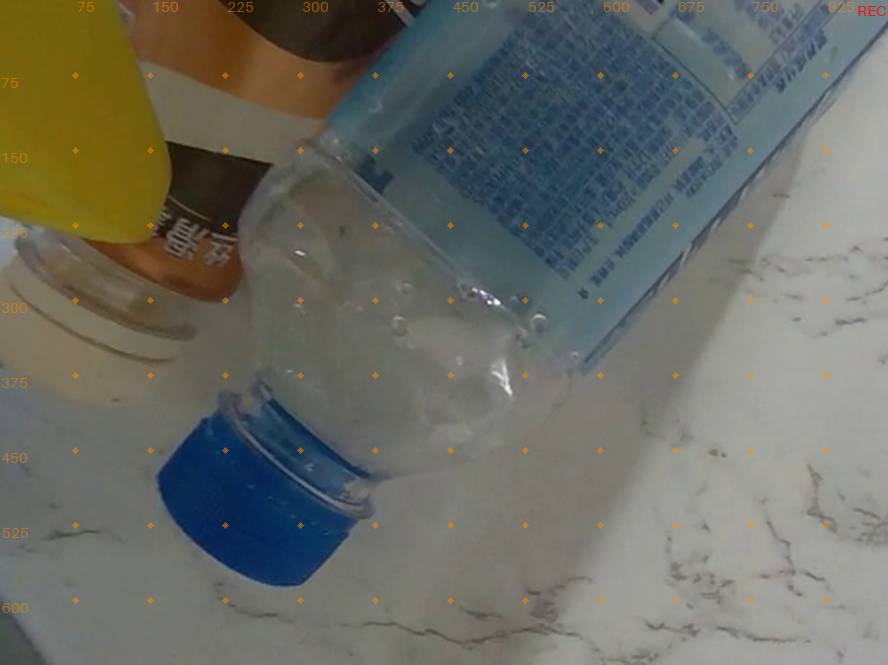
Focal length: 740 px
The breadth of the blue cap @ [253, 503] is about nineteen millimetres.
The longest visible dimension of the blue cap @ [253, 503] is thirty-one millimetres.
